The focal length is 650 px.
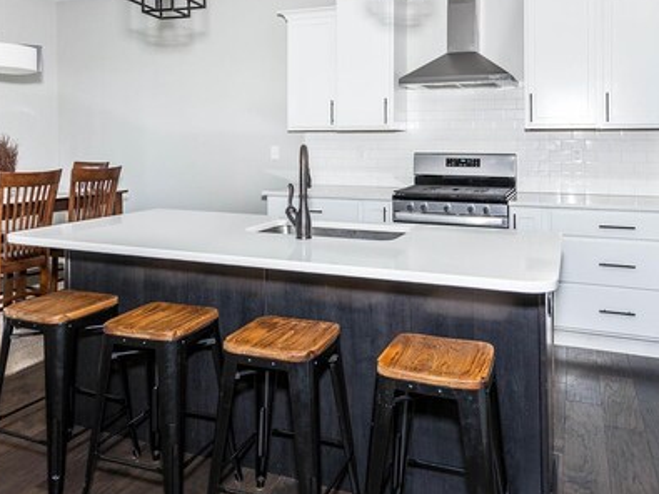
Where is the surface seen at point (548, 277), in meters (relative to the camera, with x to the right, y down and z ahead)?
(0.59, 0.08, 1.75)

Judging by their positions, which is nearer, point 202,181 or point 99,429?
point 99,429

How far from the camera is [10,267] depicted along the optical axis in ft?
12.5

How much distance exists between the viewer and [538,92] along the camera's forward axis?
13.6ft

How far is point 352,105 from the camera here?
15.2ft

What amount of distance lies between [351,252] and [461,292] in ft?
1.25

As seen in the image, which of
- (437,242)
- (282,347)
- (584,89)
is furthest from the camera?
(584,89)

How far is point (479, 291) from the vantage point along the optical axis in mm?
2086

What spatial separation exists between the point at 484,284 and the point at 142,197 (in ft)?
15.6

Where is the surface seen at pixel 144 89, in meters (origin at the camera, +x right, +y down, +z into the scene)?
(-1.69, -1.44, 5.88)

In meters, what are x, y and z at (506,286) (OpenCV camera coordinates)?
(0.47, 0.10, 1.73)

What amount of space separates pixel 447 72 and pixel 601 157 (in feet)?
3.95

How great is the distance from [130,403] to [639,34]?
348cm

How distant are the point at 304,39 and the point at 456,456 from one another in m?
3.50

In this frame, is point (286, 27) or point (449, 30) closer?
point (449, 30)

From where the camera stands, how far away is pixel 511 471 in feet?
6.81

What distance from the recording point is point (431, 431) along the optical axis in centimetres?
219

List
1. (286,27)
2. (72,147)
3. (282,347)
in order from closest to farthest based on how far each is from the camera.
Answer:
(282,347) < (286,27) < (72,147)

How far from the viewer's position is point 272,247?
7.40 ft

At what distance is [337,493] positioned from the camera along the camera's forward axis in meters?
2.35

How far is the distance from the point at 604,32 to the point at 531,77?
0.49 metres

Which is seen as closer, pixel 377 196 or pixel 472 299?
pixel 472 299

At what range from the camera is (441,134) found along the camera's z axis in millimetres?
4749
